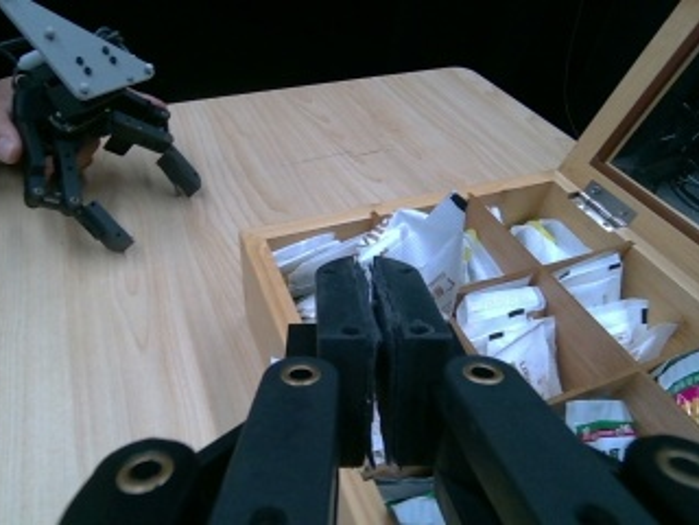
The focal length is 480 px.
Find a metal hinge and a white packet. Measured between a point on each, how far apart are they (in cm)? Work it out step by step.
Metal hinge: pixel (603, 206), depth ≈ 30.7 cm
White packet: pixel (599, 421), depth ≈ 20.8 cm
Difference across the image ≈ 12.2 cm
Depth difference = 30.7 − 20.8 = 9.9 cm
Distance = √(difference across the image² + depth difference²) = √(12.2² + 9.9²) = 15.7 cm
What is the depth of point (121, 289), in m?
0.330
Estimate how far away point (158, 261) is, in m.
0.351
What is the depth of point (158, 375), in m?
0.285
